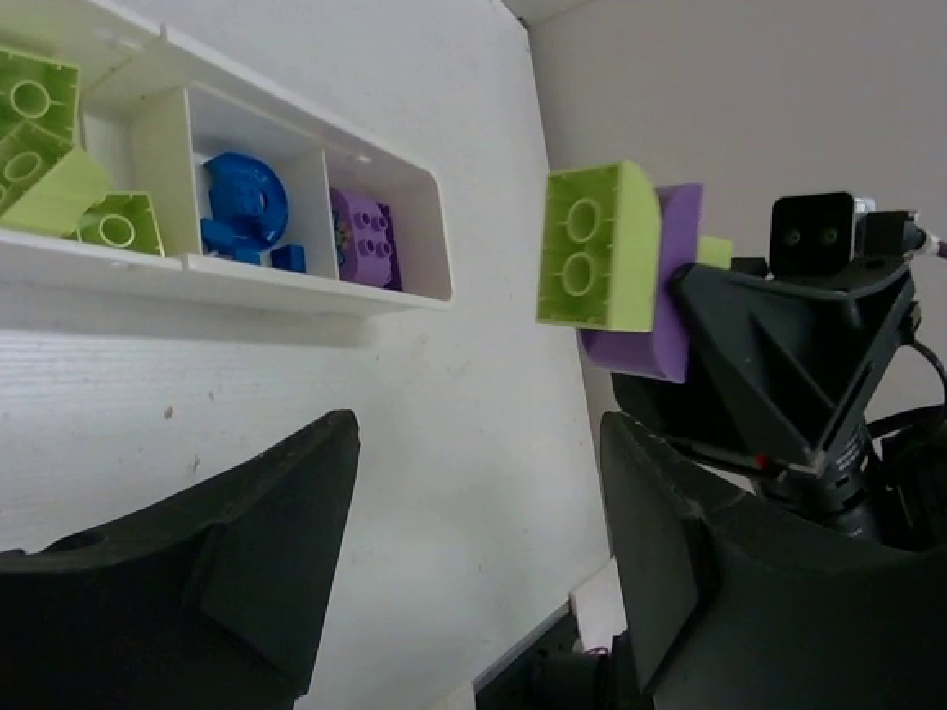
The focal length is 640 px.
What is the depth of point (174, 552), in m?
0.069
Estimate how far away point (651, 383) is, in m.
0.250
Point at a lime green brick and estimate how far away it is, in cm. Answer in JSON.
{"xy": [601, 246], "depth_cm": 18.0}
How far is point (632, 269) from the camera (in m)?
0.180
